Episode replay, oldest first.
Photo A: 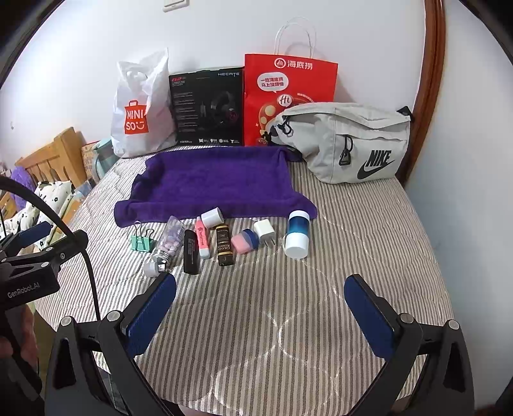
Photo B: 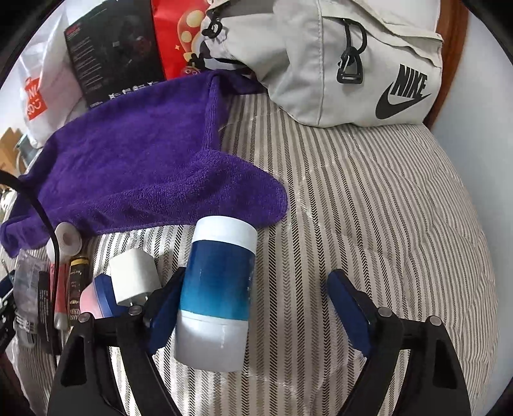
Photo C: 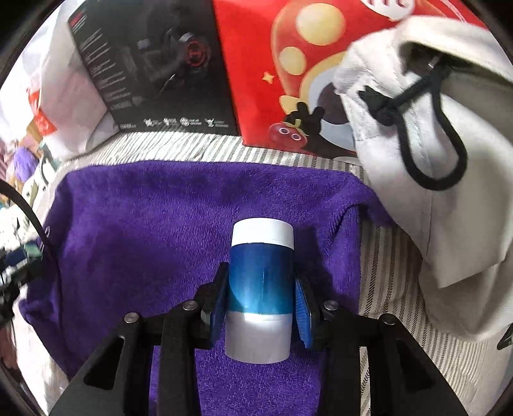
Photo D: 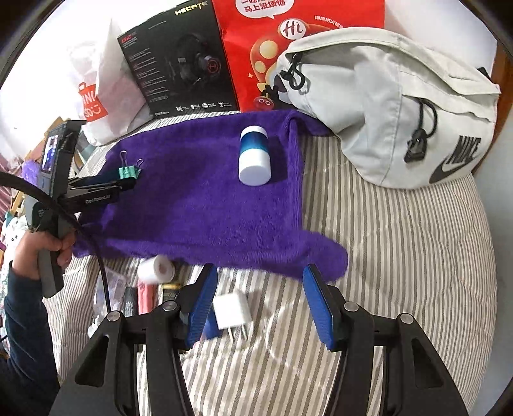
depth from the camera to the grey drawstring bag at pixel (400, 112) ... 5 inches
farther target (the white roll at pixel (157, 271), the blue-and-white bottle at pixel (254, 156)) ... The blue-and-white bottle
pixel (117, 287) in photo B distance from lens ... 3 inches
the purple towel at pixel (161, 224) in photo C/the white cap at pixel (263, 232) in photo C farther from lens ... The purple towel
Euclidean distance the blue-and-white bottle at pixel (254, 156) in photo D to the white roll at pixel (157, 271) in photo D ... 6 inches
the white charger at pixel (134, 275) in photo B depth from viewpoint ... 4 inches
